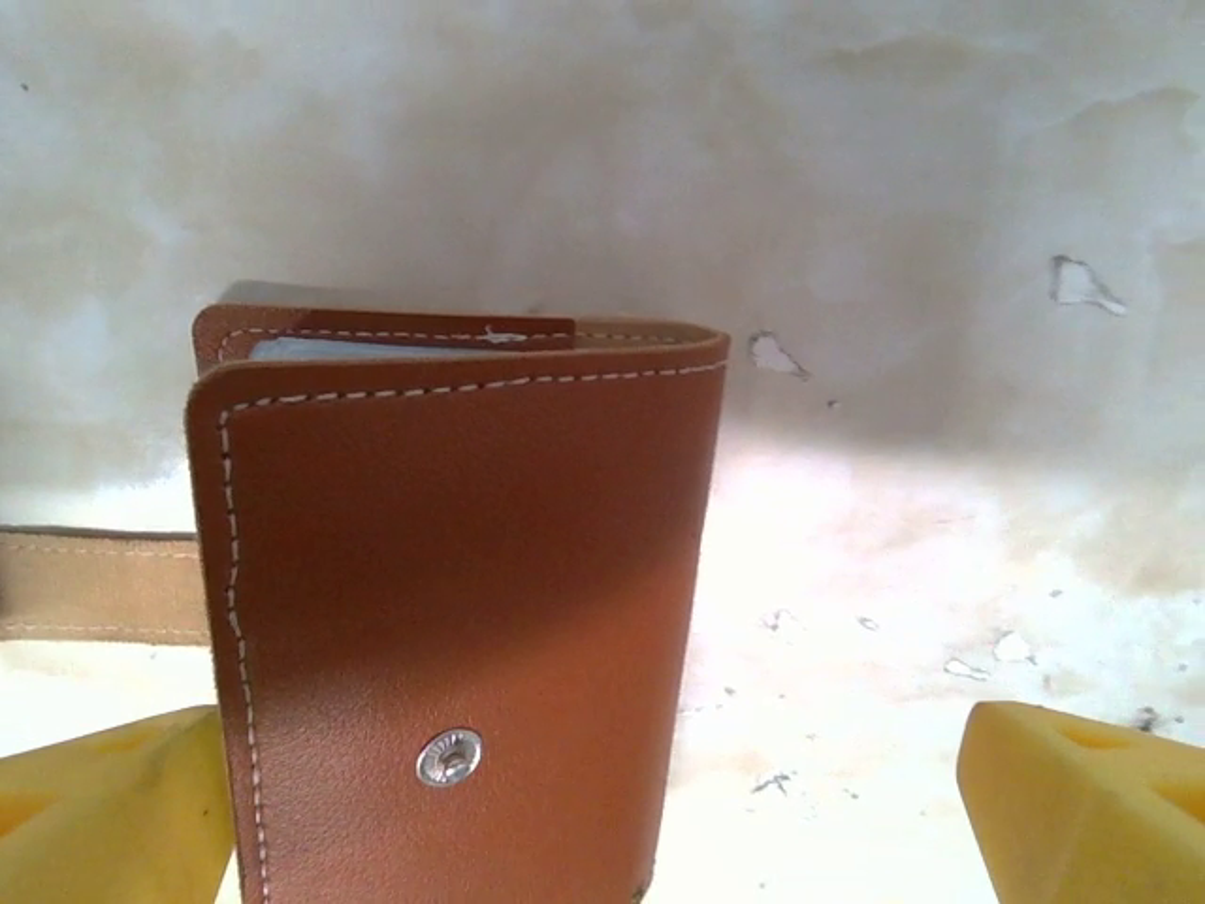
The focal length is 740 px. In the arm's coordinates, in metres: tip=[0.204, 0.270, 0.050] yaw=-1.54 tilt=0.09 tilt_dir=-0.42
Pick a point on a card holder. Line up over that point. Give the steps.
Card holder: pixel (449, 528)
Going straight down, the gripper lands at: (603, 677)
Gap right in the image: about -0.018 m
Gap up in the image: about 0.029 m
Image right, in the arm's axes = (cos(yaw), sin(yaw)) = (cos(-1.54), sin(-1.54)) = (0.031, -1.000)
Image up, in the arm's axes = (-sin(yaw), cos(yaw)) = (1.000, 0.031)
Move = gap right * image right + gap up * image up = -0.018 * (0.031, -1.000) + 0.029 * (1.000, 0.031) = (0.028, 0.019) m
New position = tip + move = (0.204, 0.270) + (0.028, 0.019) = (0.232, 0.289) m
Distance to move = sqrt(0.028^2 + 0.019^2) = 0.034 m
Already lined up (within 0.02 m)? 0.034 >= 0.02, so no
